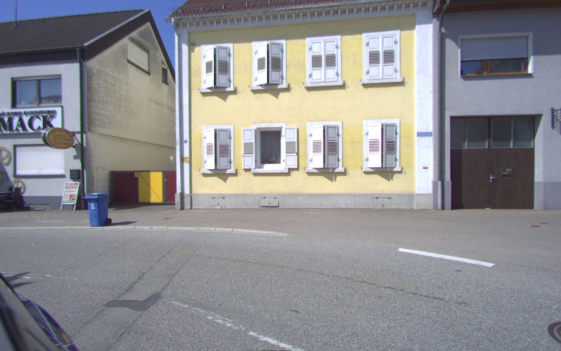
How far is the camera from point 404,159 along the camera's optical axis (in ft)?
33.9

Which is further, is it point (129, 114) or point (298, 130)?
point (129, 114)

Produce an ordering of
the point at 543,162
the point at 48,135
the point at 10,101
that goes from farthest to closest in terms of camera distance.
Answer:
the point at 10,101
the point at 48,135
the point at 543,162

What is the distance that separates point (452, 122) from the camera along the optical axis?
10.1m

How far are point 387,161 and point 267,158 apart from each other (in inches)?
176

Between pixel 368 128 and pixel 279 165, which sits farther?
pixel 279 165

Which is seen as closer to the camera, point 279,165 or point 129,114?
point 279,165

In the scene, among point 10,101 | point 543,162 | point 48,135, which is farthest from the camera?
point 10,101

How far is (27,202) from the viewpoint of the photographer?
40.4 ft

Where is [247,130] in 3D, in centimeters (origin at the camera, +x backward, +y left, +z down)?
(-1111, 110, -165)

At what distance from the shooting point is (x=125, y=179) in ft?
43.0

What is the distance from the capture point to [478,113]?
987cm

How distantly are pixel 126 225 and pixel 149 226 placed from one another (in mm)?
831

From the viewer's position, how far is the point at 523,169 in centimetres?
1005

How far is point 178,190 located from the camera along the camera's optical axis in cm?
1149

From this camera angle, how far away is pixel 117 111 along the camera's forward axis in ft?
45.0

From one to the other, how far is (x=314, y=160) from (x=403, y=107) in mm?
3634

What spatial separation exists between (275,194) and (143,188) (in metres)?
6.21

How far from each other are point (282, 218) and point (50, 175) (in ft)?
33.4

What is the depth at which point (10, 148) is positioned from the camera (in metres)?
12.4

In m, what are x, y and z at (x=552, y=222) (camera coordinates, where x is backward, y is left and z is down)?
(-7.87, -7.45, 1.26)

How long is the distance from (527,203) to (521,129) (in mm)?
2675

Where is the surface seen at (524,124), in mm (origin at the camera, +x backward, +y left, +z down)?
(-10355, -8809, -1729)
